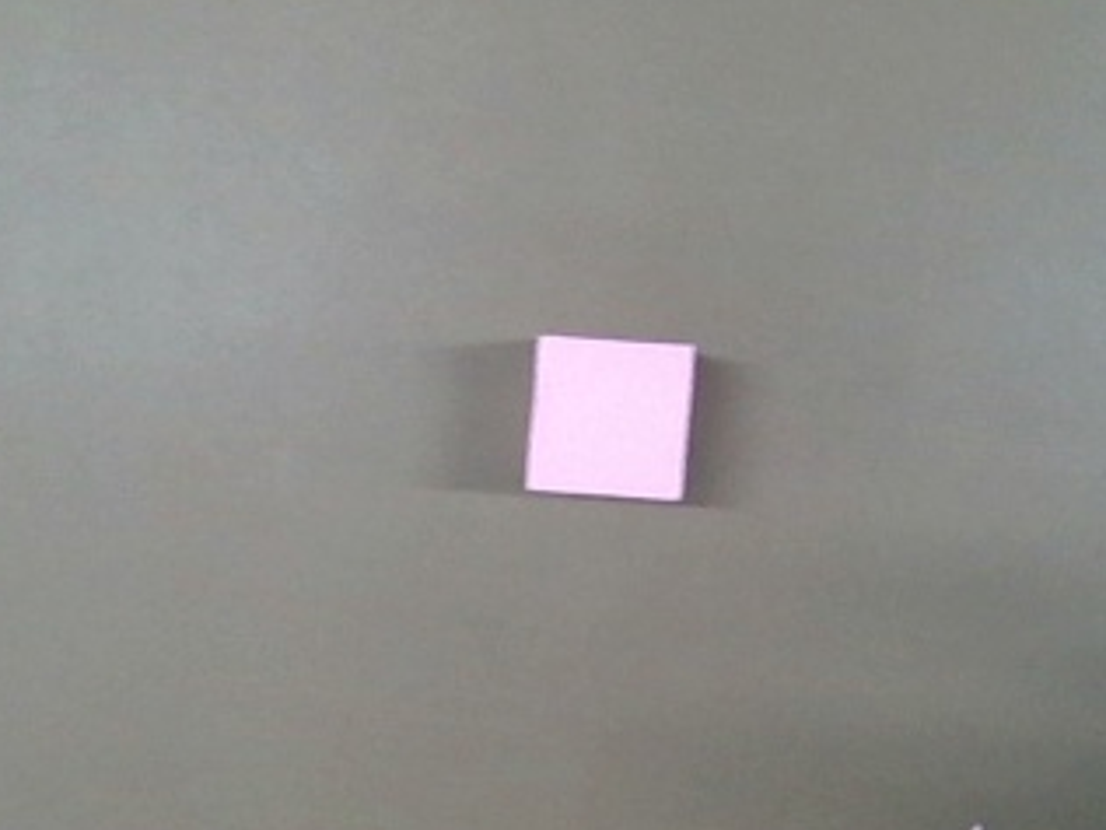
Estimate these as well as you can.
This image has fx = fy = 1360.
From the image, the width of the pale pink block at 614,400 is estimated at 59 millimeters.
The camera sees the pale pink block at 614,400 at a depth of 525 millimeters.
